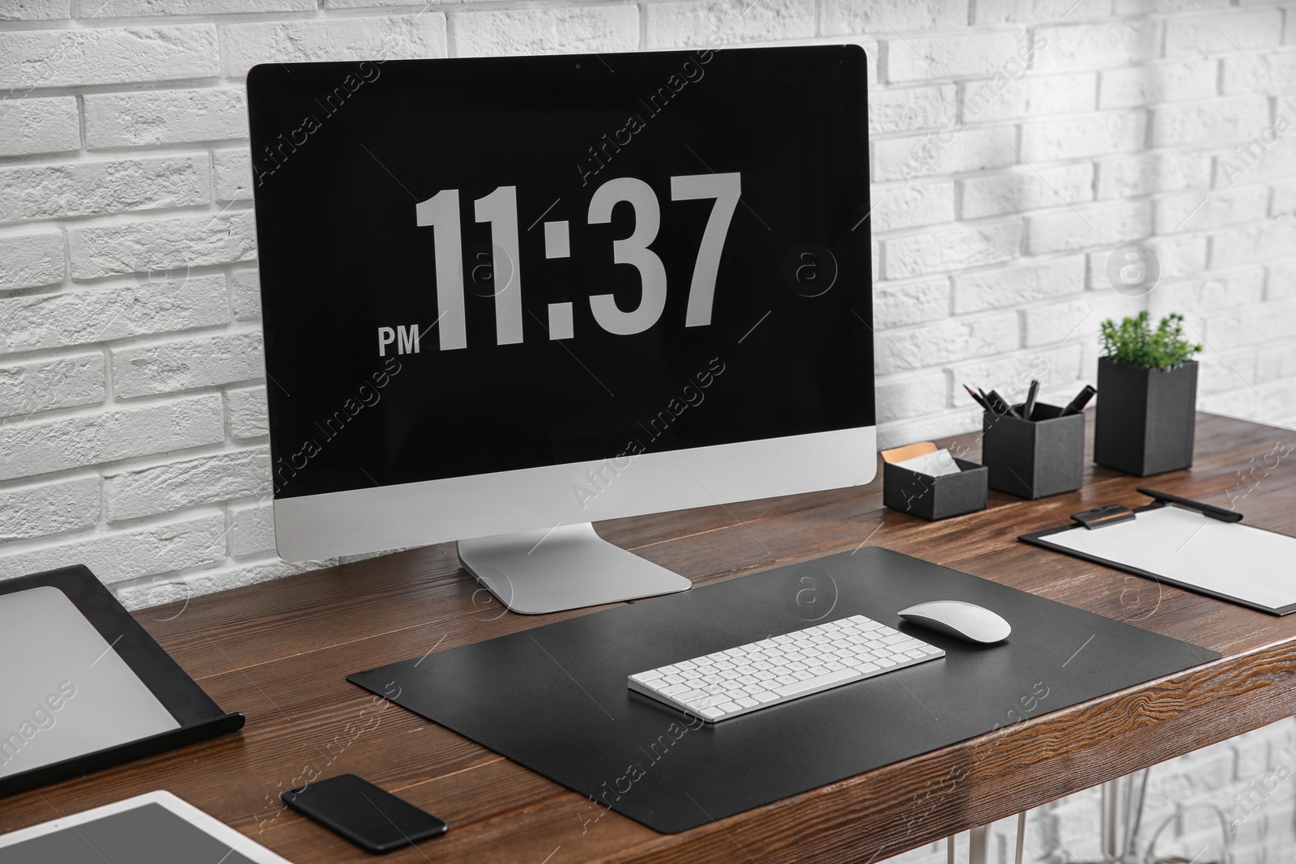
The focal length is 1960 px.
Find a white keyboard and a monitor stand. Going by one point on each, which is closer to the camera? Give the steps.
White keyboard: pixel (782, 667), depth ≈ 166.8 cm
Monitor stand: pixel (563, 569), depth ≈ 191.4 cm
Comparison: 166.8 < 191.4
Closer: white keyboard
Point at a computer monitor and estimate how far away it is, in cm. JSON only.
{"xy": [559, 300], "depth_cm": 185.3}
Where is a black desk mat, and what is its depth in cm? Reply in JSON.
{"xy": [788, 741], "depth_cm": 155.9}
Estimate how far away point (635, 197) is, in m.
1.87
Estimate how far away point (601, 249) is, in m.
1.87
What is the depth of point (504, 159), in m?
1.81
